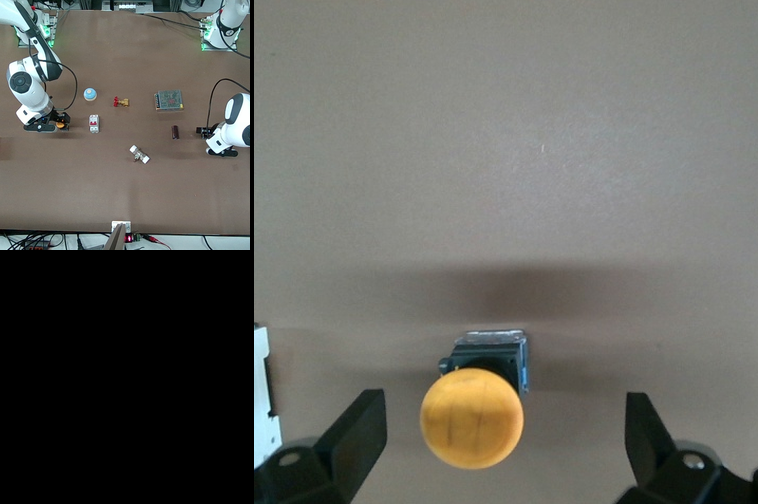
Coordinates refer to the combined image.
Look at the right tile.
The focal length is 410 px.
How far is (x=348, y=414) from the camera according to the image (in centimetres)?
13.0

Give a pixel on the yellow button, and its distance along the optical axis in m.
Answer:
(472, 419), 0.151 m

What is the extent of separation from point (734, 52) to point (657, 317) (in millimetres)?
146

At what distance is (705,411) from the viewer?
0.219 metres

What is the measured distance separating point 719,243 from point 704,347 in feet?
0.191

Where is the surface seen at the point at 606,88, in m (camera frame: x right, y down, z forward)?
(0.053, -0.087, 0.212)

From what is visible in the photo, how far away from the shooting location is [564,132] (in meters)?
0.216

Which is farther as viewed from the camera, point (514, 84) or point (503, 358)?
point (514, 84)

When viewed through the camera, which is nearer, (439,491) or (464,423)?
(464,423)

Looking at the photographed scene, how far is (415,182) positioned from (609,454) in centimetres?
18.6

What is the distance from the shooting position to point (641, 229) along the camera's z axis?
0.216 meters

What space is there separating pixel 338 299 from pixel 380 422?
0.106m

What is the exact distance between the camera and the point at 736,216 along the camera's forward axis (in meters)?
0.210

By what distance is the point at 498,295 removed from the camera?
226 millimetres

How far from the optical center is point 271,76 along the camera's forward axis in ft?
0.752

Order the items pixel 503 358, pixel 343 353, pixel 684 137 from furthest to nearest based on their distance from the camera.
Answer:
1. pixel 343 353
2. pixel 684 137
3. pixel 503 358

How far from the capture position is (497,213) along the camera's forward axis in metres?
0.223

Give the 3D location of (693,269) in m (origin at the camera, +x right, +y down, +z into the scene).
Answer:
(0.101, 0.009, 0.214)
